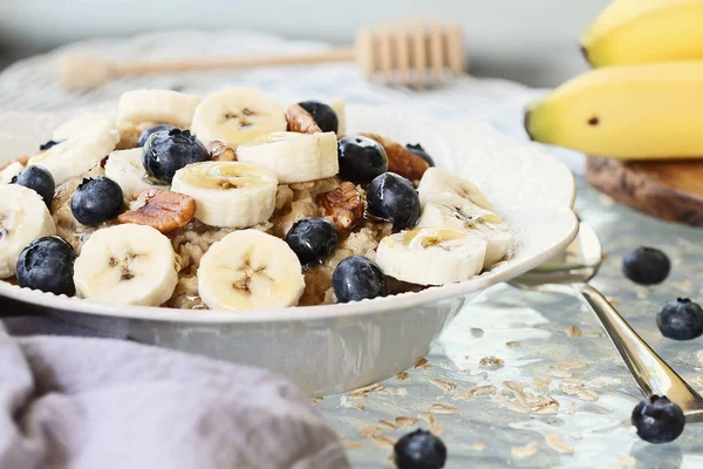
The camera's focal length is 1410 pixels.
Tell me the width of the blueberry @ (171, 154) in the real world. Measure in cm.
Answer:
Around 1.7 cm.
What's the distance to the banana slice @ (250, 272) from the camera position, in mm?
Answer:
Around 349 mm.
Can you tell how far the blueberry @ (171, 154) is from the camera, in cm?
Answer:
Around 37.2 cm.
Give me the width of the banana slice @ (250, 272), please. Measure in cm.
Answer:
Around 2.5 cm.
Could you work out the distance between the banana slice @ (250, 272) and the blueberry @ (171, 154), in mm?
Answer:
Around 44 mm.
